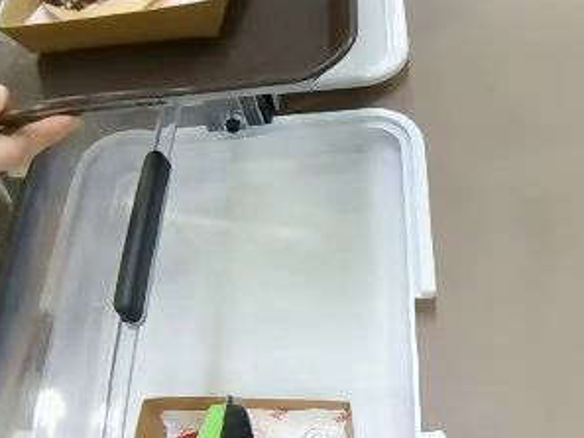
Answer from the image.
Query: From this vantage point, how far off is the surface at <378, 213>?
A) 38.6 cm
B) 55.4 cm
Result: B
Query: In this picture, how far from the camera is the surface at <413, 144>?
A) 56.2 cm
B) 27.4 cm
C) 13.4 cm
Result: A
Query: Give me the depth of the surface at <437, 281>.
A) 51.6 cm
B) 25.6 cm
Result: A
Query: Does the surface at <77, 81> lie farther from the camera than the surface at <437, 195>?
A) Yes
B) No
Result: B
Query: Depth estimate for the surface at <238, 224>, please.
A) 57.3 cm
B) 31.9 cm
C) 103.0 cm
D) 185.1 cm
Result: A
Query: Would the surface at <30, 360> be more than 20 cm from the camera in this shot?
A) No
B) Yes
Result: B
